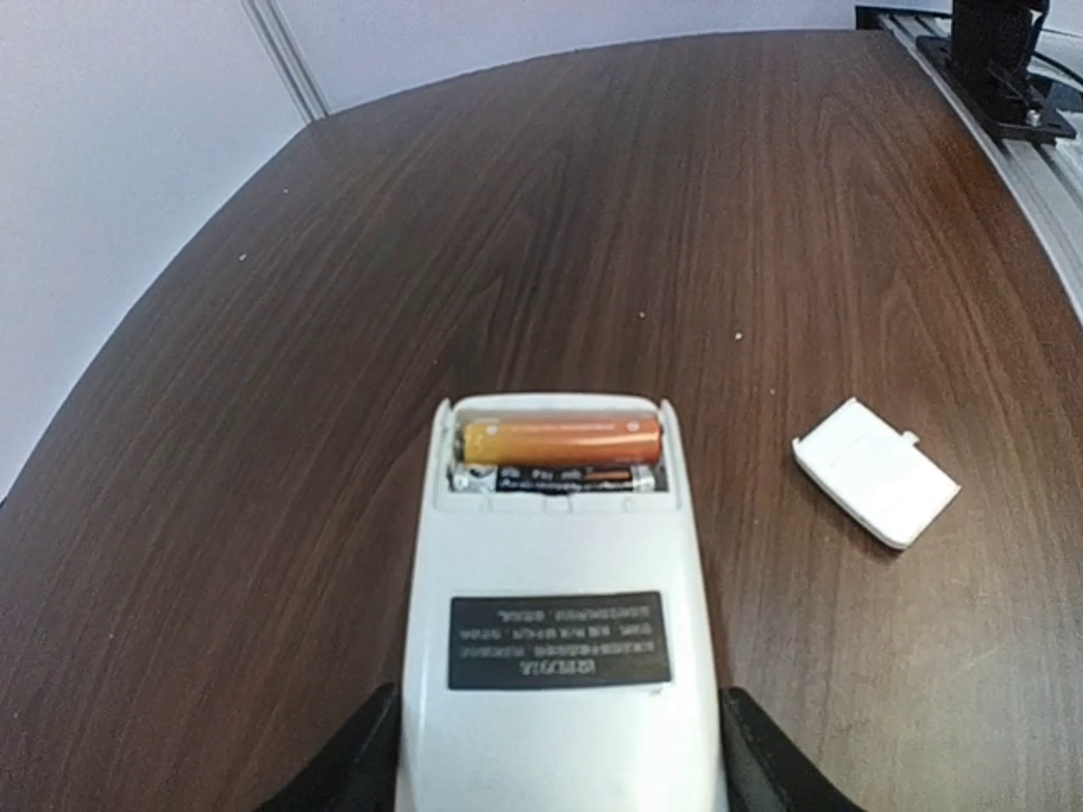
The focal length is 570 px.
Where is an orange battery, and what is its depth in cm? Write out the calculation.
Pixel: (550, 438)
Edge pixels: (462, 438), (660, 438)
Apparent span = 660 - 462 = 198 px
Actual span ~ 4.2 cm
Distance from the camera = focal length * actual span / apparent span = 570 * 4.2 / 198 = 12.1 cm
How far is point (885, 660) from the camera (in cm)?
12.7
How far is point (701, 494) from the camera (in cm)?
17.6
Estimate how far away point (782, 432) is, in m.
0.180
